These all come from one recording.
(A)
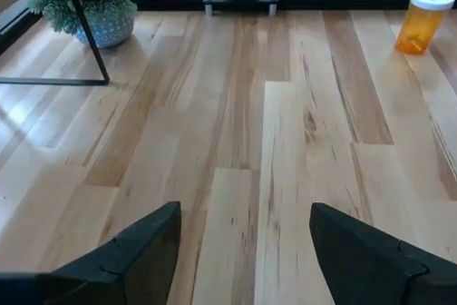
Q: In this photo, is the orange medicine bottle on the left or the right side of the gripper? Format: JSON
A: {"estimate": "right"}
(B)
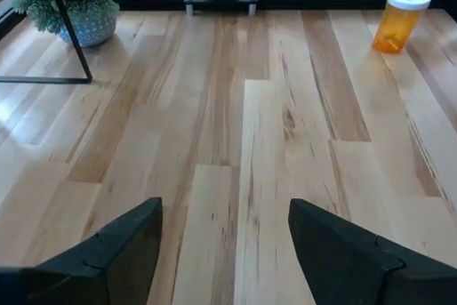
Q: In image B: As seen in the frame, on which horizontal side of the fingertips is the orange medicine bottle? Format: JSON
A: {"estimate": "right"}
